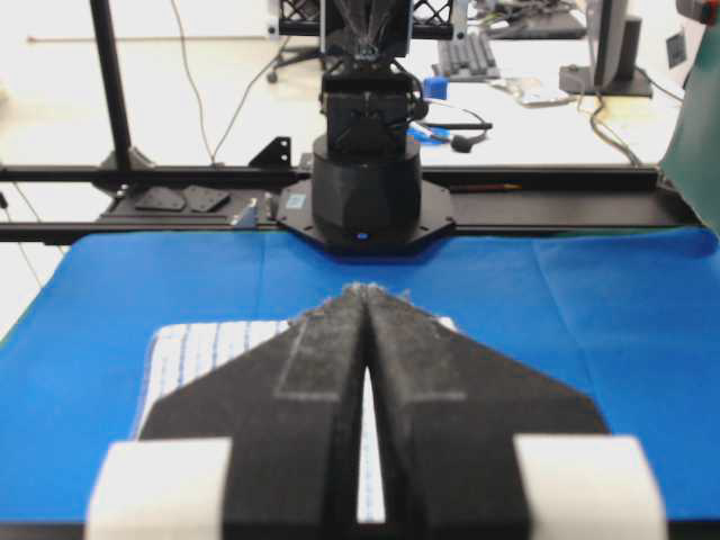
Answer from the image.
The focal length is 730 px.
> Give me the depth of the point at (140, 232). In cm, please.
About 89.2 cm.
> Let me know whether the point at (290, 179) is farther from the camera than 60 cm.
Yes
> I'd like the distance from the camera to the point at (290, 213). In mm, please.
896 mm, roughly.
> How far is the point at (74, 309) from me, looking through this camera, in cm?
72.5 cm.
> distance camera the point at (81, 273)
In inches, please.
31.1 in or so.
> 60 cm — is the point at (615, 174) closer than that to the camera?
No
